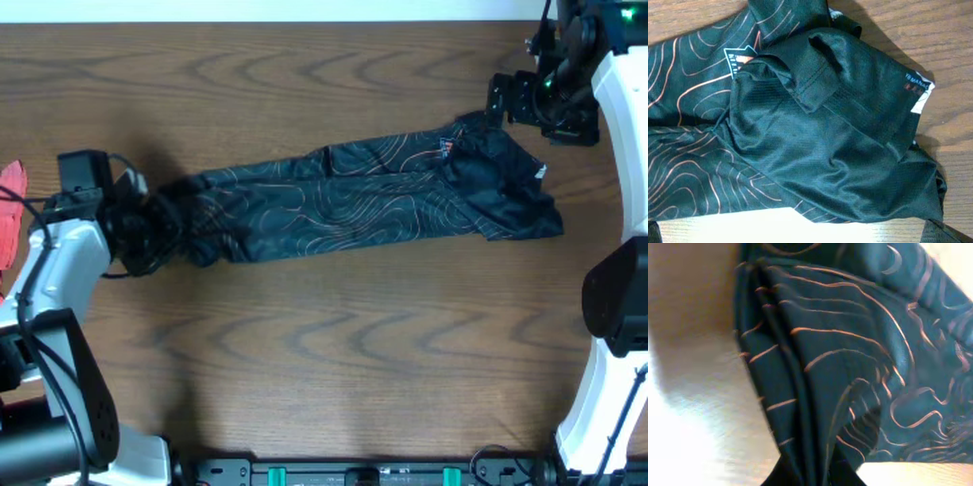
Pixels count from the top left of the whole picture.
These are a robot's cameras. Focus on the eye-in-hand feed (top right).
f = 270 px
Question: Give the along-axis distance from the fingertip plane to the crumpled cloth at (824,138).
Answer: 4.9 inches.

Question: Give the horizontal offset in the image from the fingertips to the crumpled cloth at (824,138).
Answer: Right by 1.1 inches.

